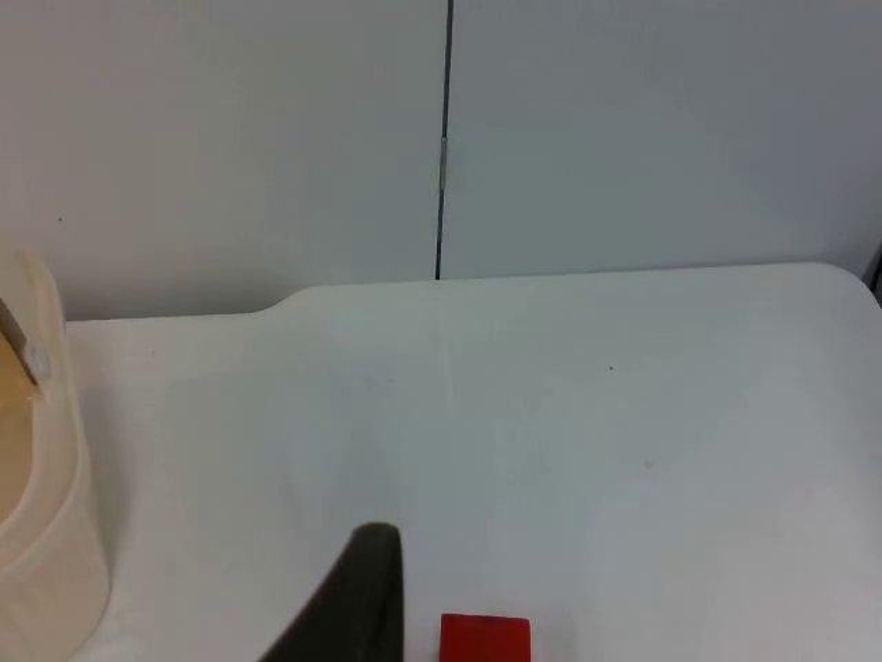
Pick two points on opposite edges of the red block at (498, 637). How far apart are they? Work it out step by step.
Actual size ≈ 4.9 cm
Edge pixels: (440, 637), (531, 637)
Size in pixels = 531 - 440 = 91 px
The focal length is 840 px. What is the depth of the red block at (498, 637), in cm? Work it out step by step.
Depth = focal length × actual size / size in pixels = 840 × 4.9 / 91 = 45.2 cm
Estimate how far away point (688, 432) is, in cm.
61.7
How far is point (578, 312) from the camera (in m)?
0.700
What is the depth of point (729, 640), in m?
0.508
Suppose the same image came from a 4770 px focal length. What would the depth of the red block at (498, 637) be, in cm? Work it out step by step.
Depth = focal length × actual size / size in pixels = 4770 × 4.9 / 91 = 256.8 cm
